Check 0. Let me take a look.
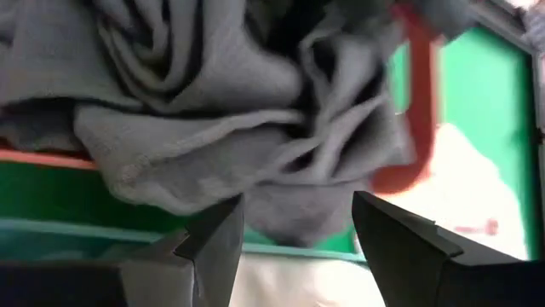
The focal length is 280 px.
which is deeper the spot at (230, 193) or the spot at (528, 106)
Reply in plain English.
Of the two, the spot at (230, 193) and the spot at (528, 106), the farther is the spot at (528, 106).

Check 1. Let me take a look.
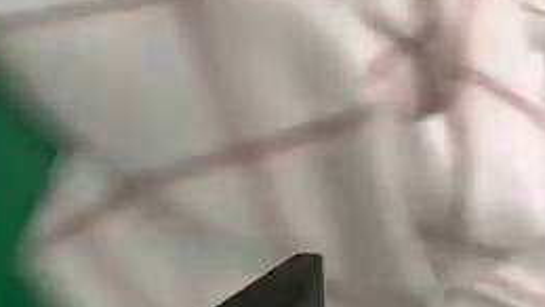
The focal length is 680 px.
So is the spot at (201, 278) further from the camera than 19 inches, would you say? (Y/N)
N

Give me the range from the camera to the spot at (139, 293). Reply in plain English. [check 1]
From where the picture was taken, the spot at (139, 293) is about 9.2 inches away.

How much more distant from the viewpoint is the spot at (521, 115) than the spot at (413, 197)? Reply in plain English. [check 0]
The spot at (521, 115) is farther from the camera than the spot at (413, 197) by 7.0 inches.

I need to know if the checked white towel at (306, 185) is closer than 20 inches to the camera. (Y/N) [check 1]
Y

